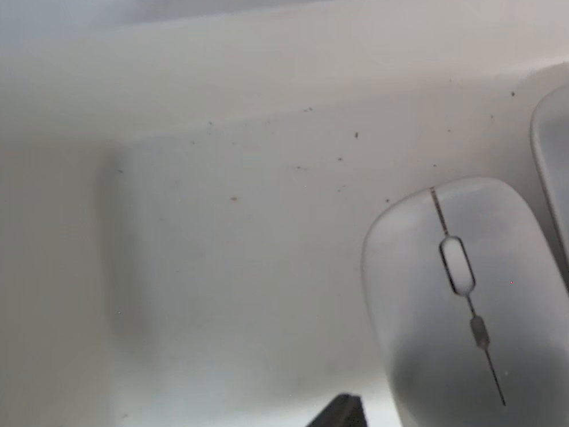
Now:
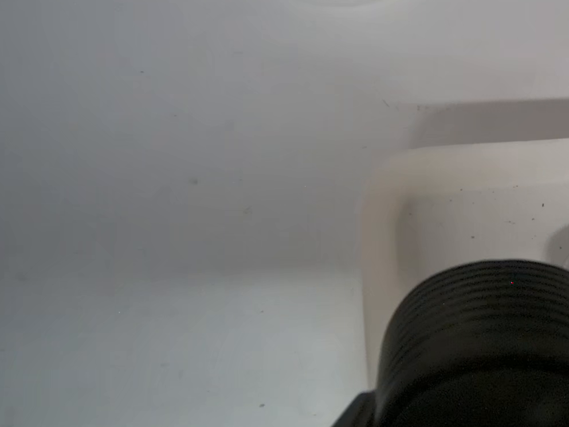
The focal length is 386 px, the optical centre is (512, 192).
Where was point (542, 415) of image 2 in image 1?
moved
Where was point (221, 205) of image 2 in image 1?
out of view
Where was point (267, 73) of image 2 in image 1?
out of view
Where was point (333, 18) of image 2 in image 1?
out of view
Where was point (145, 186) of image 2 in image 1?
out of view
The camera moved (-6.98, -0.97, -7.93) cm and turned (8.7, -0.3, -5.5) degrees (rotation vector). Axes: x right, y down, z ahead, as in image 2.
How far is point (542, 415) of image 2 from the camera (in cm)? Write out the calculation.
Same point in image 1: it moved, so can't triangulate
Depth ≈ 6.9 cm
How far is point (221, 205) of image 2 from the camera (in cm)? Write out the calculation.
Same point in image 1: out of view, so can't triangulate
Depth ≈ 19.1 cm
